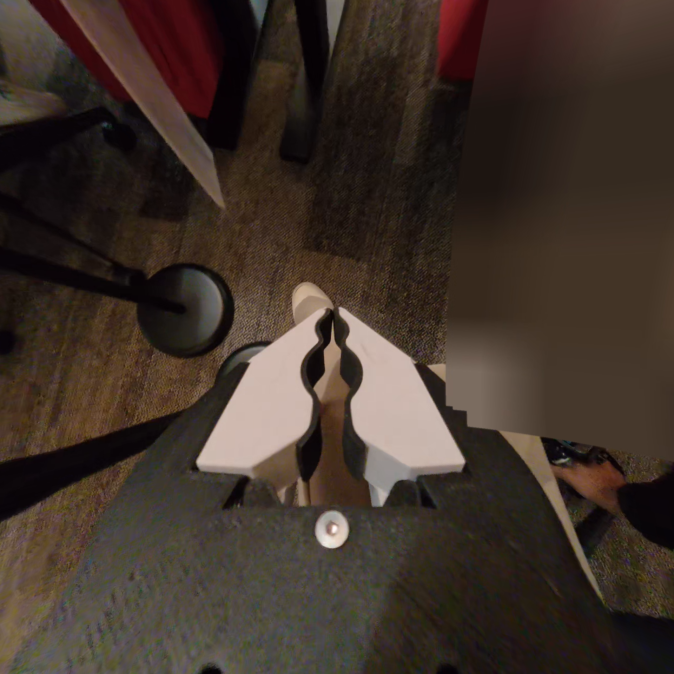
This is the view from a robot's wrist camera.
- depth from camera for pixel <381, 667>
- around 3.7 centimetres
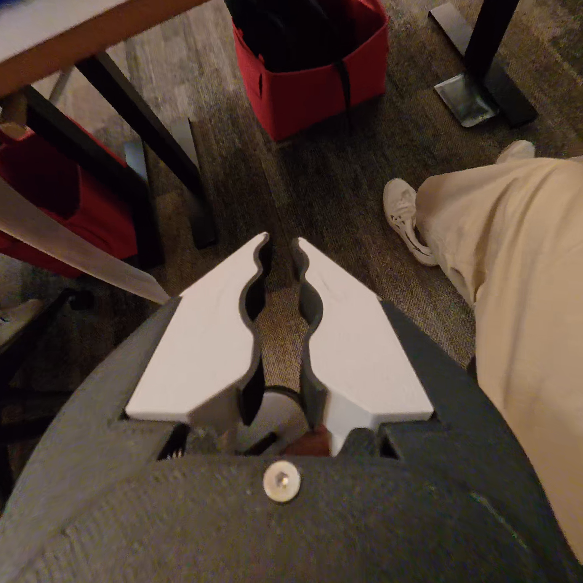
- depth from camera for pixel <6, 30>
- around 32.9 centimetres
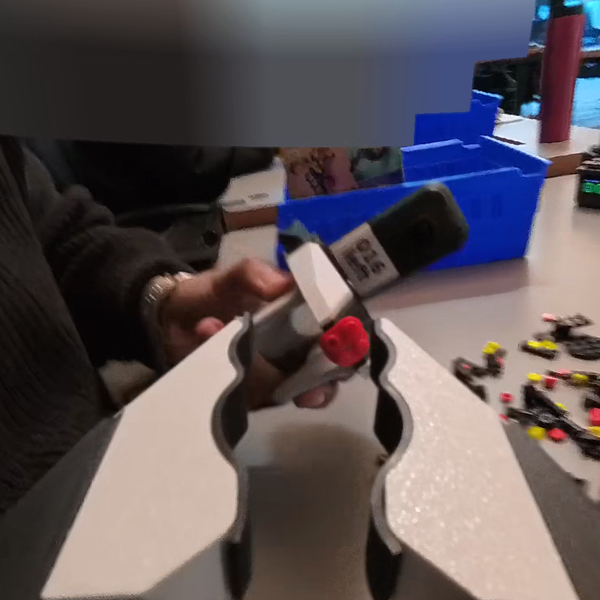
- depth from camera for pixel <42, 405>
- around 25.9 centimetres
